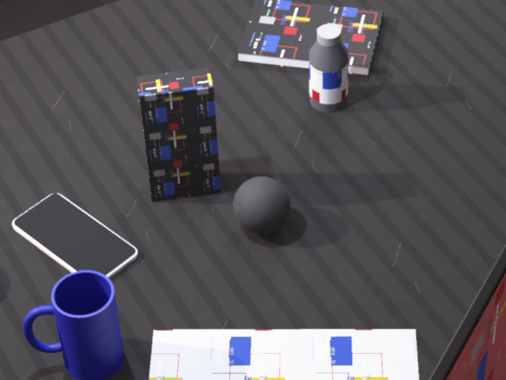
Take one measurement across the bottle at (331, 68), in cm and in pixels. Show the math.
Physical size: about 5.0 cm
Edges: (309, 68), (348, 68)
Apparent size = 348 - 309 = 39 px
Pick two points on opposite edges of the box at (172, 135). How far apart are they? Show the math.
Physical size: about 8.7 cm
Edges: (144, 139), (216, 130)
Apparent size = sqrt((216 - 144)^2 + (139 - 130)^2) = 73 px
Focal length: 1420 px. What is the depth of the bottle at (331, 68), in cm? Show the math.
Distance from the camera = focal length * physical size / apparent size = 1420 * 5.0 / 39 = 182.1 cm
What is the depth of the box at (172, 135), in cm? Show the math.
Distance from the camera = focal length * physical size / apparent size = 1420 * 8.7 / 73 = 169.2 cm
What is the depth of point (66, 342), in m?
1.54
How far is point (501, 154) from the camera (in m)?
1.81
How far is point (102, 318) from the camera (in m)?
1.51
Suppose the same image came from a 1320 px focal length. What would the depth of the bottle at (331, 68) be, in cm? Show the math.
Distance from the camera = focal length * physical size / apparent size = 1320 * 5.0 / 39 = 169.2 cm
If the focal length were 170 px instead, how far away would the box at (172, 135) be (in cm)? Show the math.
Distance from the camera = focal length * physical size / apparent size = 170 * 8.7 / 73 = 20.3 cm
